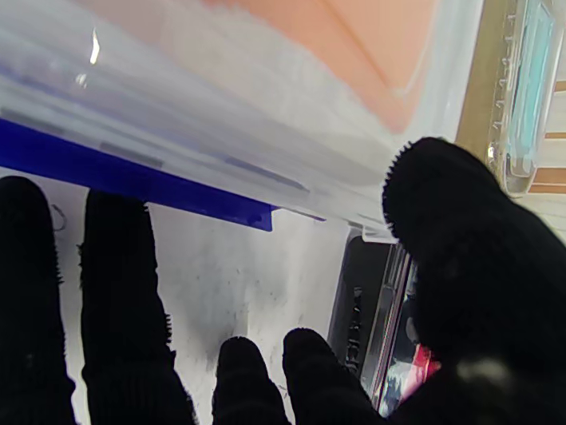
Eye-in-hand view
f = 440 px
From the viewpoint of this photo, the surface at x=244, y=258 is 7.5 inches away.
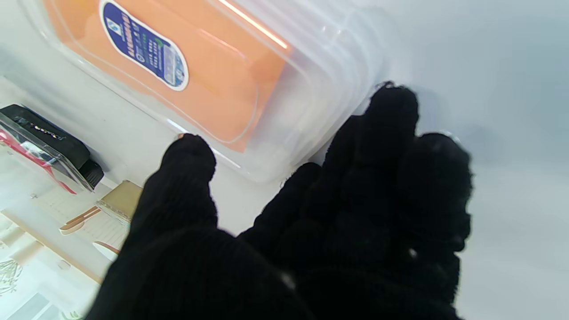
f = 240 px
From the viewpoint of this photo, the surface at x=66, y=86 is 9.6 inches away.
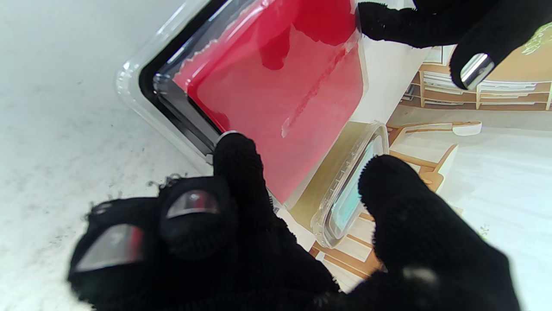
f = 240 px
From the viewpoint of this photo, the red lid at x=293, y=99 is 6.3 inches away.
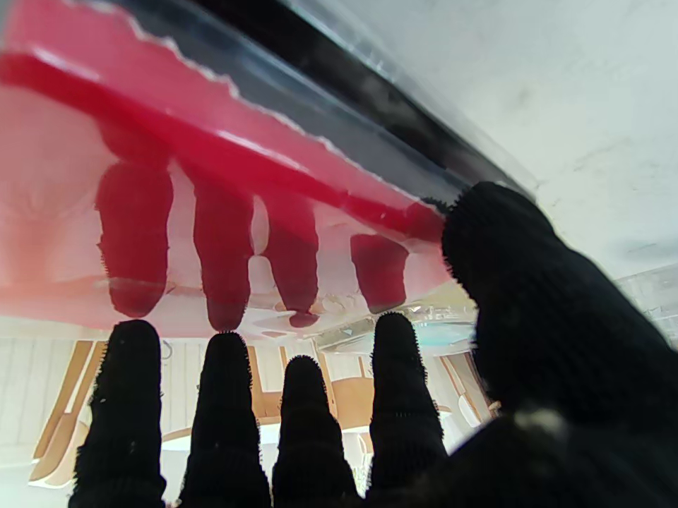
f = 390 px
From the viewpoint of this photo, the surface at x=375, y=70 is 5.0 inches away.
